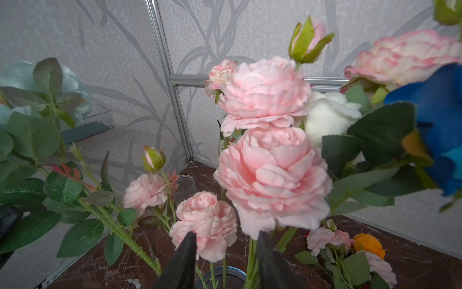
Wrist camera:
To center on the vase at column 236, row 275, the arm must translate right.
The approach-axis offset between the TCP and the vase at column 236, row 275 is 7.3 cm.
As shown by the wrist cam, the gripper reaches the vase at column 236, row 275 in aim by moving down.
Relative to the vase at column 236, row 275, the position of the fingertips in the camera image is higher.
